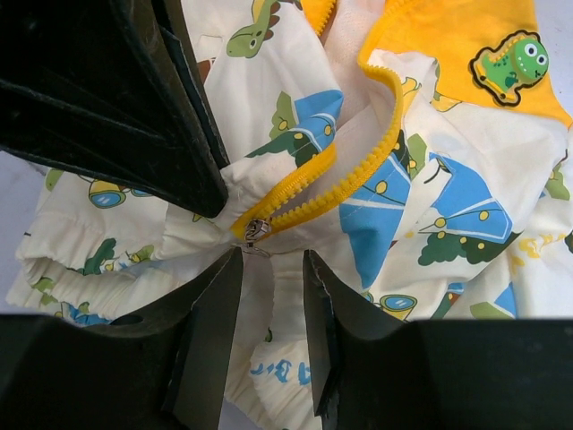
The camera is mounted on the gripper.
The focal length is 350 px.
Give the depth of the small metal slider located at (258, 229) relative to the camera.
Answer:
About 14.9 centimetres.
Give me the range from the camera to pixel (81, 232).
Answer:
About 18.4 centimetres.
What's the additional depth of pixel (500, 250) compared with pixel (352, 211)?
Answer:
About 6.8 centimetres.
In terms of distance from the camera, does pixel (77, 31) exceed pixel (491, 39)? Answer yes or no.
Answer:
No.
